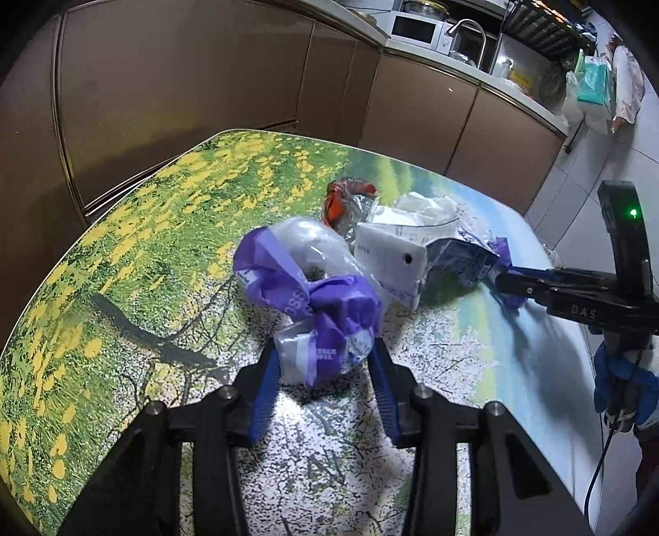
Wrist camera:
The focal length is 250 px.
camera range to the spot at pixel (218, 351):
5 in
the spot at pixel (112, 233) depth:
7 in
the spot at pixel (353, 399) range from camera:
5 in
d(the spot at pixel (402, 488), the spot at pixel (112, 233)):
12 in
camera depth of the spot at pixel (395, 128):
39 in
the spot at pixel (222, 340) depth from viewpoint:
5 in
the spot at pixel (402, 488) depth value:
4 in
